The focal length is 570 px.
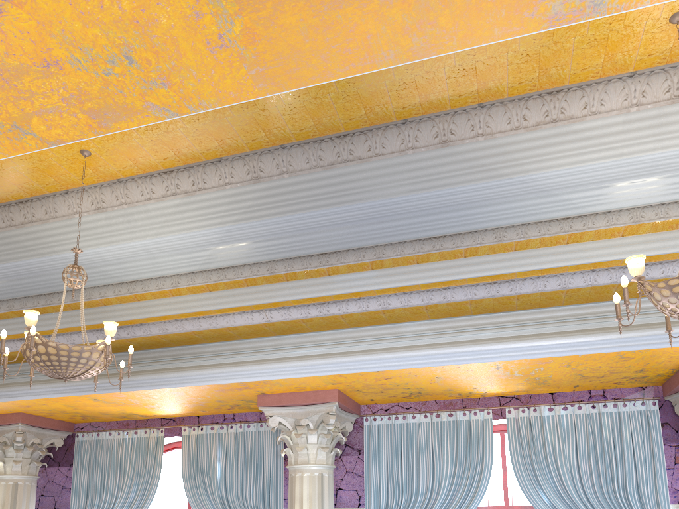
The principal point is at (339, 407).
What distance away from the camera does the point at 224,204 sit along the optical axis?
528cm

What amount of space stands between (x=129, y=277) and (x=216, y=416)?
2.82 m

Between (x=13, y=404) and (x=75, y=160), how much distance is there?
3.84 meters

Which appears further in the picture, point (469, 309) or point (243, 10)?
point (469, 309)

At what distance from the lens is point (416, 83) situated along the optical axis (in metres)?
4.26

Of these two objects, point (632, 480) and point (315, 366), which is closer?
point (315, 366)

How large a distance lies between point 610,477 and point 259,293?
14.9 feet

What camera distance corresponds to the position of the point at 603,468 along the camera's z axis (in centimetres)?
670

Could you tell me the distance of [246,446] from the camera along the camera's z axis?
26.6 ft

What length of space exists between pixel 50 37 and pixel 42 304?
5284 millimetres

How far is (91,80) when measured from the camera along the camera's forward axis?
1959 mm

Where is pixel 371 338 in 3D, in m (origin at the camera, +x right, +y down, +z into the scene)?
(0.35, -0.75, 6.18)

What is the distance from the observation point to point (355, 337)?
632 cm

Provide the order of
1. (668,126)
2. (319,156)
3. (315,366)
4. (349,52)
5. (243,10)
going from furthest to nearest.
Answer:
(315,366) > (319,156) > (668,126) > (349,52) > (243,10)

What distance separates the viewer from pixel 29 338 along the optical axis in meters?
4.32

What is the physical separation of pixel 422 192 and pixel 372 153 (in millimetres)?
532

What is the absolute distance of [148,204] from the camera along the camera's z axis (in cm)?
546

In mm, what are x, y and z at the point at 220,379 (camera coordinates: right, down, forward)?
(-1353, -315, 6454)

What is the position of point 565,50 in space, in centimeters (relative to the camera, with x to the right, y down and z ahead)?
(158, -249, 397)

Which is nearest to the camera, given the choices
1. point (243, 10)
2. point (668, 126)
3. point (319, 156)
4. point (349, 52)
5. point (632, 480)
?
point (243, 10)

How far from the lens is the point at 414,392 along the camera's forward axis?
6998 millimetres

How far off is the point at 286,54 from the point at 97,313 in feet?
17.1
